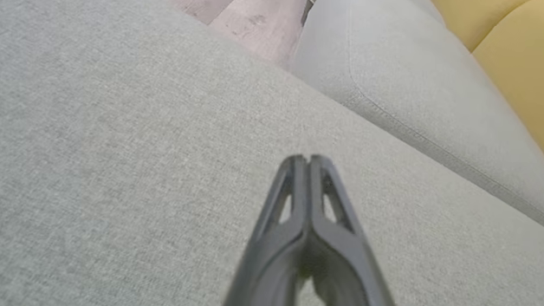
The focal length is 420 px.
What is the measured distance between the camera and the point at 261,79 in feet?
1.212

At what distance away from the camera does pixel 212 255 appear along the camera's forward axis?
201 millimetres

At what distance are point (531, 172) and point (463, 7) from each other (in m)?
1.365

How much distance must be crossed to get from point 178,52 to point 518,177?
1.967ft

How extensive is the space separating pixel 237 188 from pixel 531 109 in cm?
112.5

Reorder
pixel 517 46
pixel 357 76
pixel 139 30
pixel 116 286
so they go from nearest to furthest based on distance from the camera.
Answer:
pixel 116 286 → pixel 139 30 → pixel 357 76 → pixel 517 46

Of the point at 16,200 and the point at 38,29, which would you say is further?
the point at 38,29

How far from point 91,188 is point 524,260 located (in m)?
0.357

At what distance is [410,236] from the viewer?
0.958 feet

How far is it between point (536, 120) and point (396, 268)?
101.2cm

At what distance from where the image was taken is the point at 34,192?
0.180 m

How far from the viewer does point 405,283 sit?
0.830ft

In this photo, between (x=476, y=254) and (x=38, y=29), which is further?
(x=476, y=254)

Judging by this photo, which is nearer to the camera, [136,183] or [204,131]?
[136,183]

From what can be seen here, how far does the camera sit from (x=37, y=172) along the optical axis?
0.187 m

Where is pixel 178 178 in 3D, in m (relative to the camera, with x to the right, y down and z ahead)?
(-0.048, 0.013, 0.223)

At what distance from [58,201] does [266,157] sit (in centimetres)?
12.8

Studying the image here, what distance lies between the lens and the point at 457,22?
1.777m

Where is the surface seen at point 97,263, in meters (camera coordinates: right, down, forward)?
(-0.068, 0.043, 0.172)

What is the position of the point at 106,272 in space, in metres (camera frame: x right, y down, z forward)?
(-0.064, 0.047, 0.172)

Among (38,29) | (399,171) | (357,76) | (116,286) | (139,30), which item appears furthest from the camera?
(357,76)

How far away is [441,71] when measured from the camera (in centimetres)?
81.5

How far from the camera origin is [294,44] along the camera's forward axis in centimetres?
158.1
